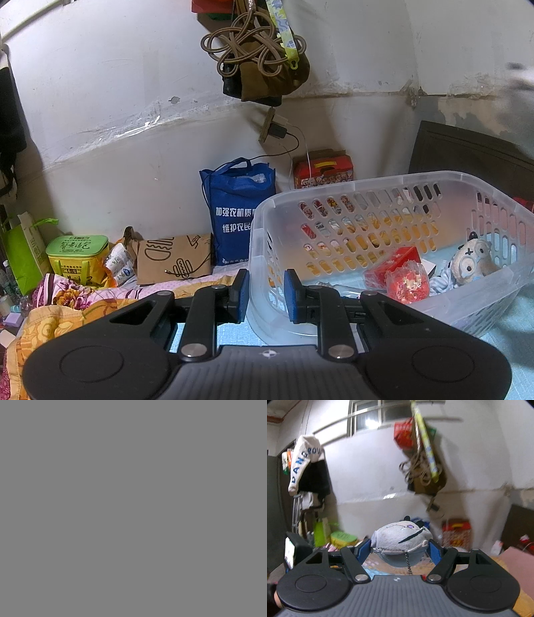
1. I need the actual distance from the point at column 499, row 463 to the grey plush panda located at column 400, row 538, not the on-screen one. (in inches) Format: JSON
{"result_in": 50.7}
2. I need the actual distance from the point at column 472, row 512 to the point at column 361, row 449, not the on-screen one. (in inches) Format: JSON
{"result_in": 47.3}
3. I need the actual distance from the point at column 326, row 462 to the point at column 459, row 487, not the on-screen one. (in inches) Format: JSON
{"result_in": 55.5}
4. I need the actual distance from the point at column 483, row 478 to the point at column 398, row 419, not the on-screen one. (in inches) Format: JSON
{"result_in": 38.7}
